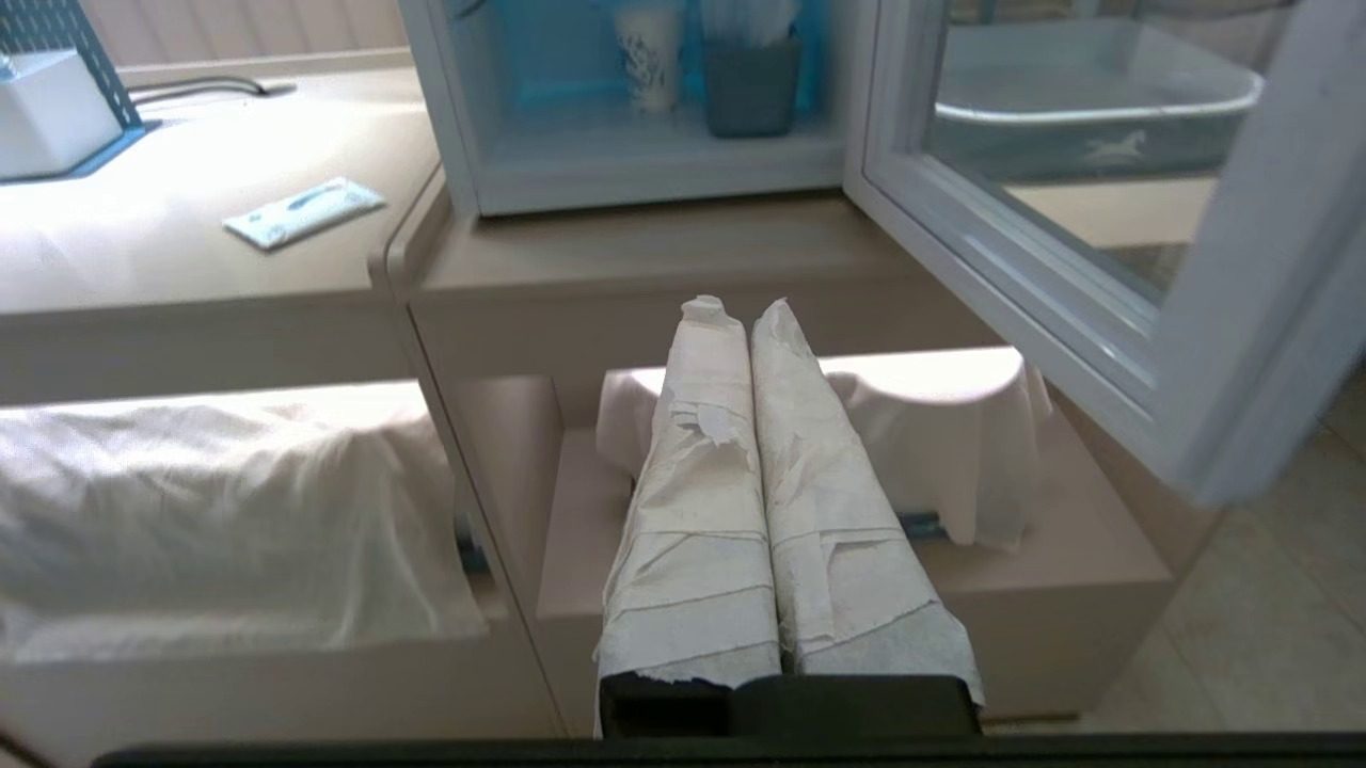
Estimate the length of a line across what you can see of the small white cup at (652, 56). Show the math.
Physical span ≈ 5.2 cm
Edges: (624, 56), (680, 56)
Span in pixels = 680 − 624 = 56 px
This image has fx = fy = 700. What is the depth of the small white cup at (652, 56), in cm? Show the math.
Depth = focal length × physical span / span in pixels = 700 × 5.2 / 56 = 65.0 cm
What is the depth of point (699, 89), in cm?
68.6
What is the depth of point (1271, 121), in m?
0.25
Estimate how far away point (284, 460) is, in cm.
85.6
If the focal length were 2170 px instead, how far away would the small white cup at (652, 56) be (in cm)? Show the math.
Depth = focal length × physical span / span in pixels = 2170 × 5.2 / 56 = 201.5 cm
